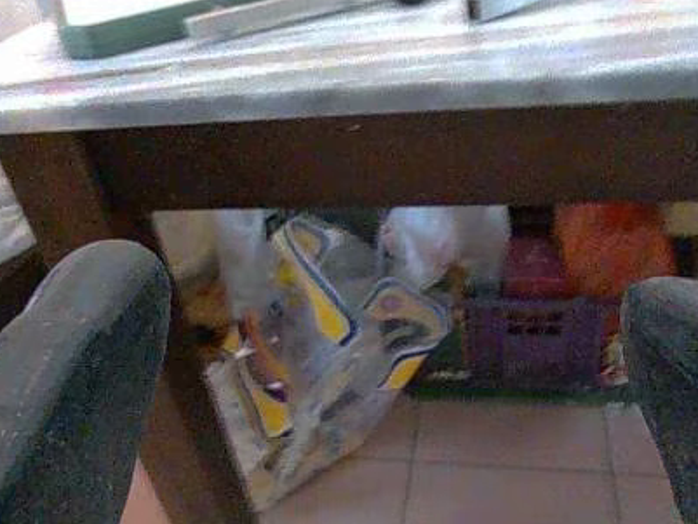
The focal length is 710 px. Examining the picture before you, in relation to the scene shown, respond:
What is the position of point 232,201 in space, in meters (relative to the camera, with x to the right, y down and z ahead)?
(-0.077, -0.041, 0.467)

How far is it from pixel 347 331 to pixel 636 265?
16.33 inches

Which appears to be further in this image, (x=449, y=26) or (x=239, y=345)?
(x=239, y=345)

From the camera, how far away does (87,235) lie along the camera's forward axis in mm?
498

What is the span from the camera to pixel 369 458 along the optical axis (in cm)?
102.9

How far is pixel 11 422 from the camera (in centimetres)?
6.2

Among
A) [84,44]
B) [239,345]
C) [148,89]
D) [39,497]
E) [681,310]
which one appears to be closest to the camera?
[39,497]

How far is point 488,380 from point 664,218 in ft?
1.158

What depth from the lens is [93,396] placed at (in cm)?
7.3

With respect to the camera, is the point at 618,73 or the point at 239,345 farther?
the point at 239,345

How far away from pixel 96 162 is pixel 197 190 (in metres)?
0.073

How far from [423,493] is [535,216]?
442 mm

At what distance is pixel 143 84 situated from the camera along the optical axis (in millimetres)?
405

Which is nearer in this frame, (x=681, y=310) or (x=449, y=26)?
(x=681, y=310)

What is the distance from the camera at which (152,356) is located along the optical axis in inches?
3.76

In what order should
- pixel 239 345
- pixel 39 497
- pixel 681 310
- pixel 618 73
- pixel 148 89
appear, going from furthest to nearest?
pixel 239 345
pixel 148 89
pixel 618 73
pixel 681 310
pixel 39 497

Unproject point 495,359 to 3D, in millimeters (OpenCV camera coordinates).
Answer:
(222, 146, 1068)

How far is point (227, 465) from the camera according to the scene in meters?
0.704

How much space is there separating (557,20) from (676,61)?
91mm

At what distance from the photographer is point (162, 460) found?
0.645 meters

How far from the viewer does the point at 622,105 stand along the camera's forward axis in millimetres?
364

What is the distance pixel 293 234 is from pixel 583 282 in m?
0.415

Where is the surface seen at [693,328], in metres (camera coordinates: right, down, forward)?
(0.041, 0.008, 0.083)
